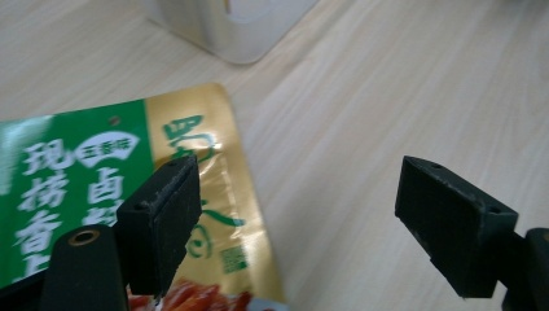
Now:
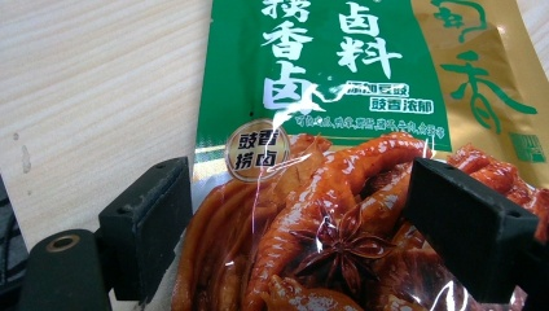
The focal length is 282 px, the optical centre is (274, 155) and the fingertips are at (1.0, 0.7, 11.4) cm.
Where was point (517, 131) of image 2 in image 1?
[228, 246]
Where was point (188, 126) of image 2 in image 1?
out of view
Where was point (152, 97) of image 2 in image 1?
out of view
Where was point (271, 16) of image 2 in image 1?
[27, 210]
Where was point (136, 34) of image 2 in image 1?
out of view
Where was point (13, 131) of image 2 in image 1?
out of view
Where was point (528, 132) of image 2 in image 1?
[237, 243]
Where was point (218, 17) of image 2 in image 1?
out of view
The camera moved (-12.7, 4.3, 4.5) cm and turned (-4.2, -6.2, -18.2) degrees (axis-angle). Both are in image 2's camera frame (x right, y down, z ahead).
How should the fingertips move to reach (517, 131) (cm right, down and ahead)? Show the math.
In image 1: (228, 246)
Lens distortion: small
Corrected for the turn = (228, 246) rotated by (4.2, 6.2, 18.2) degrees = (237, 209)
Parallax in x = 237 - 517 = -280 px
Pixels from centre = 237 - 274 = -37 px
Depth = (focal length * move right - pixels from centre * move ahead) / parallax = (282 * (-12.7) - (-37) * 4.5) / (-280) = (-3581.4 - (-166.5)) / (-280) = -3414.9 / (-280) = 12.2 cm
Right of the camera = (x - centre x) * depth / focal length = (517 - 274) * 12.2 / 282 = 10.5 cm
Down from the camera = (y - centre y) * depth / focal length = (131 - 155) * 12.2 / 282 = -1.0 cm
Offset = (right, down, depth) - fingertips = (10.5, -1.0, 12.2) - (1.0, 0.7, 11.4) = (9.5, -1.7, 0.8) cm
Between the fingers? no
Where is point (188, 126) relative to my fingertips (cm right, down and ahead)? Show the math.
In image 1: out of view, so can't triangulate
Estimated depth ~ 12.3 cm
Right of the camera = (x - centre x) * depth / focal length = (188 - 274) * 12.3 / 282 = -3.8 cm
Down from the camera = (y - centre y) * depth / focal length = (126 - 155) * 12.3 / 282 = -1.3 cm
Offset = (right, down, depth) - fingertips = (-3.8, -1.3, 12.3) - (1.0, 0.7, 11.4) = (-4.8, -2.0, 0.9) cm
Between the fingers? no
